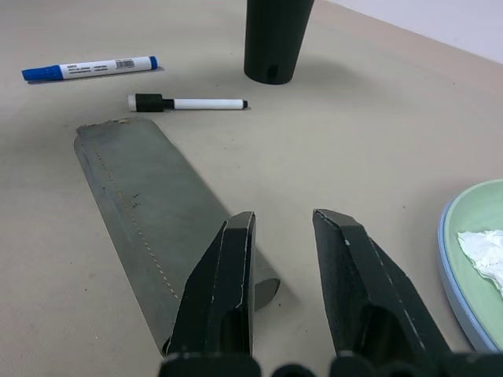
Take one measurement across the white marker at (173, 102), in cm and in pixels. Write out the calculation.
Actual size: about 10.4 cm
Edge pixels: (128, 102), (247, 102)
Apparent size = 247 - 128 = 119 px
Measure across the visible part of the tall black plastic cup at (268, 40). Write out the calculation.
Actual size: about 5.9 cm
Edge pixels: (245, 40), (301, 42)
Apparent size = sqrt((301 - 245)^2 + (42 - 40)^2) = 56 px
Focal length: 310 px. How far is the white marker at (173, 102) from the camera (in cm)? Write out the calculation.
Depth = focal length * actual size / apparent size = 310 * 10.4 / 119 = 27.1 cm
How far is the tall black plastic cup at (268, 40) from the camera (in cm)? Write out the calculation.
Depth = focal length * actual size / apparent size = 310 * 5.9 / 56 = 32.7 cm
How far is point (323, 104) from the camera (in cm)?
30.9
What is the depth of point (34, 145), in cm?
22.0
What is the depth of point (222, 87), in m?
0.316
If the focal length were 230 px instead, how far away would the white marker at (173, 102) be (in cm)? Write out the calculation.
Depth = focal length * actual size / apparent size = 230 * 10.4 / 119 = 20.1 cm
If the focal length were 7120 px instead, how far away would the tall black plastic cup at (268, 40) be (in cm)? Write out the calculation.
Depth = focal length * actual size / apparent size = 7120 * 5.9 / 56 = 750.1 cm
